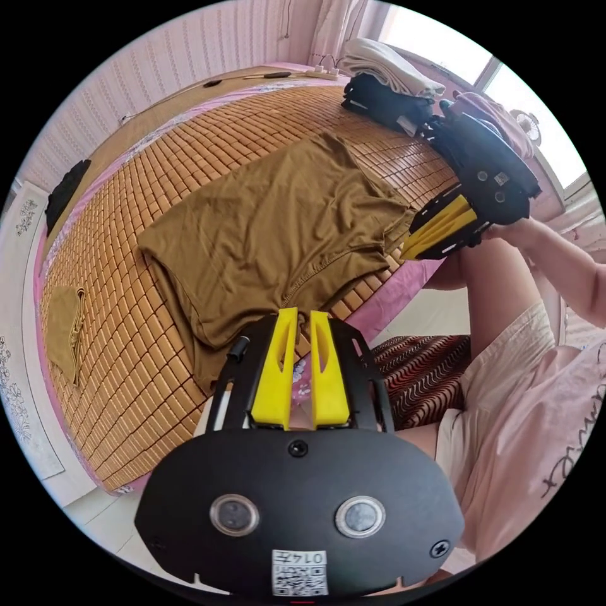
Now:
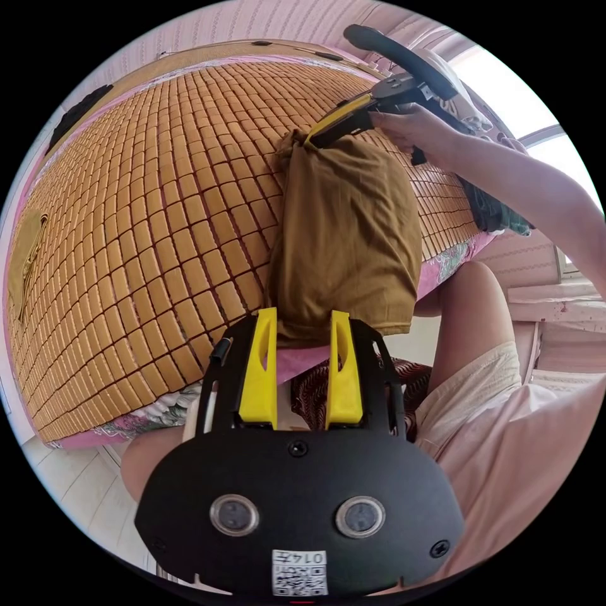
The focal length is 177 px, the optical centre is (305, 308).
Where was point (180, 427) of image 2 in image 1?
hidden
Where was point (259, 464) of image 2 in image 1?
on the gripper
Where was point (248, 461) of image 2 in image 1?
on the gripper
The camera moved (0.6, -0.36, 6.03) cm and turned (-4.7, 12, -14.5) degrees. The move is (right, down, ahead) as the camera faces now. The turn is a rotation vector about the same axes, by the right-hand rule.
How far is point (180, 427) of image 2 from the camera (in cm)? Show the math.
In image 1: hidden, so can't triangulate
Depth by eye ~ 18.8 cm
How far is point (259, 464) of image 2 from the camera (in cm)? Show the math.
In image 1: it moves with the camera, so can't triangulate
Depth by eye ~ 4.0 cm
